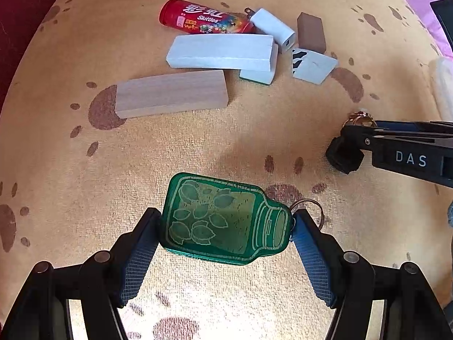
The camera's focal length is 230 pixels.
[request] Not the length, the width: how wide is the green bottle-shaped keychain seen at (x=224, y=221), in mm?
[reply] 40 millimetres
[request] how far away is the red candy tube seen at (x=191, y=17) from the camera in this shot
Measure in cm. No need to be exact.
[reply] 18 centimetres
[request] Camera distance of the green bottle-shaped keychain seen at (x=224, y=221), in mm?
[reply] 104 millimetres
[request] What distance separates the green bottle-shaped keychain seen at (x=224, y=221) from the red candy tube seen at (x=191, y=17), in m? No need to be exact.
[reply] 0.18 metres
